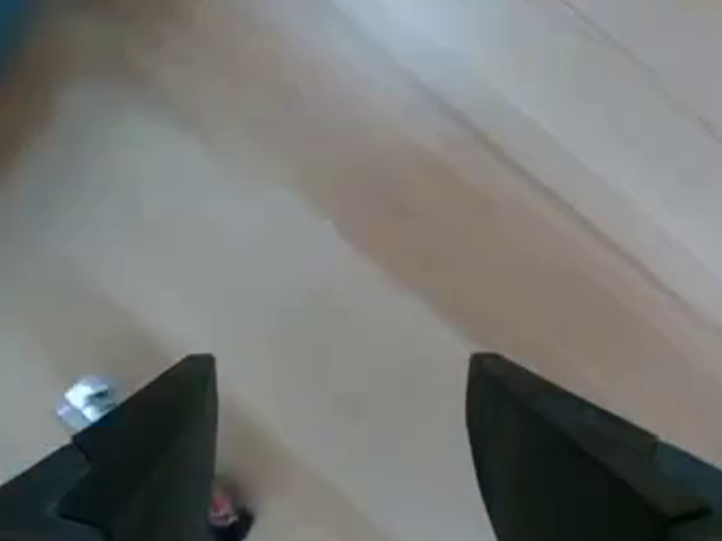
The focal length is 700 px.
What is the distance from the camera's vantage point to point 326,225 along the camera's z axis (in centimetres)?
15.2

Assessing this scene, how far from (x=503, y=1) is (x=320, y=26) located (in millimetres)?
38

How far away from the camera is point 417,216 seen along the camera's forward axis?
0.496 ft

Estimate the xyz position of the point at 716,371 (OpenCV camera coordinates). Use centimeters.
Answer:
(7.2, 2.1, 15.3)

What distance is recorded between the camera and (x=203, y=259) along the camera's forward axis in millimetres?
153

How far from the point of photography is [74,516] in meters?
0.059

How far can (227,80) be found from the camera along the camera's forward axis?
150mm

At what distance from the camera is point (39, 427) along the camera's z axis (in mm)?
157

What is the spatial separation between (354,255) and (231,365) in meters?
0.037

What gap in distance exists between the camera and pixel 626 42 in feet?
0.485

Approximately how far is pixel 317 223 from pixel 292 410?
0.137ft

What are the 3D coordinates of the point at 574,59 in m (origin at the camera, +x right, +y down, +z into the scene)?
(0.042, -0.043, 0.148)

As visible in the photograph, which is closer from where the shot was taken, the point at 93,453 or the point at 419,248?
the point at 93,453

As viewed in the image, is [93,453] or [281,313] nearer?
[93,453]

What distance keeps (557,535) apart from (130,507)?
46 millimetres

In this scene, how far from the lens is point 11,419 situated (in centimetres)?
15.6

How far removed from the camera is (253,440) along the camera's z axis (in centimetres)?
15.6

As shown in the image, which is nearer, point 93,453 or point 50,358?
point 93,453

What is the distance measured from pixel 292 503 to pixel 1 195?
0.317 ft

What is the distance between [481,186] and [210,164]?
0.058 metres

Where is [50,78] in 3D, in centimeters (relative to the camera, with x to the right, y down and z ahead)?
(-7.0, -4.3, 15.0)
